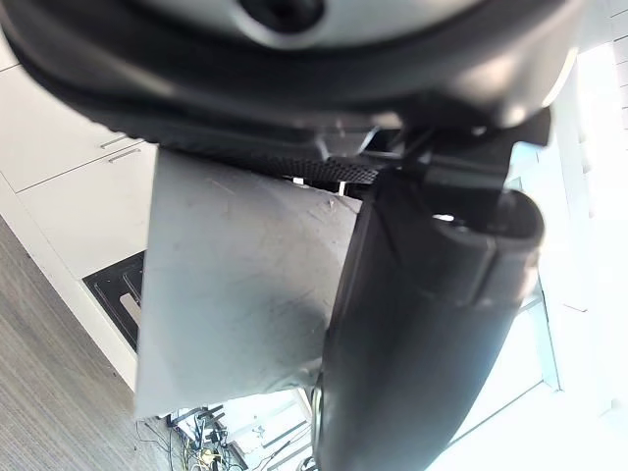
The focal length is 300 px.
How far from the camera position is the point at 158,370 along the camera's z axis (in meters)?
0.084

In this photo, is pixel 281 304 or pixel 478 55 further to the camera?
pixel 281 304

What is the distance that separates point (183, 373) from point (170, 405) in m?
0.012

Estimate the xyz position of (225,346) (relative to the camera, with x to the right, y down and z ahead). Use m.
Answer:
(-0.029, 0.029, 0.086)

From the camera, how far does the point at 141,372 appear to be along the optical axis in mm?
85

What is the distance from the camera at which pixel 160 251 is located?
77mm

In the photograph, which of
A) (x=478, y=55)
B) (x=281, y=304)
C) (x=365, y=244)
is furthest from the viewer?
(x=281, y=304)

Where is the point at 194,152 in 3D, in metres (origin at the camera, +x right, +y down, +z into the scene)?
(-0.033, -0.024, 0.075)

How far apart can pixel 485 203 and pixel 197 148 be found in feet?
0.207

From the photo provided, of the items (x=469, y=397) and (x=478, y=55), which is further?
(x=469, y=397)

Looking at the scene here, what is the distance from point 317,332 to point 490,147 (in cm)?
6.9

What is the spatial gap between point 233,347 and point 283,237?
0.035 metres

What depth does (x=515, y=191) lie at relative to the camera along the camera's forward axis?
62 mm

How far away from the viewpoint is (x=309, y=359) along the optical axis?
0.094 meters

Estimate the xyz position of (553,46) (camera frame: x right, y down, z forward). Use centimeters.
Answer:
(3.4, -3.0, 4.4)

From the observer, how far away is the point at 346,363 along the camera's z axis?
0.238ft

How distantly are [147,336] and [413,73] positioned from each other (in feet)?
0.289

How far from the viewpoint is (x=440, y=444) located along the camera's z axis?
7.3 centimetres

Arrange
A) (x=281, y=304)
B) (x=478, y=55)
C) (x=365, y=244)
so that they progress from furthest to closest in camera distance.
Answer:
1. (x=281, y=304)
2. (x=365, y=244)
3. (x=478, y=55)

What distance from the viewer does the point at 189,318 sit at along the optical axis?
83 millimetres

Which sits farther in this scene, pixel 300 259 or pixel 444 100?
pixel 300 259

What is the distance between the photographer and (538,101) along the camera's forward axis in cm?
5.1

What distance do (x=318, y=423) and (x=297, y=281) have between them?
0.136 feet
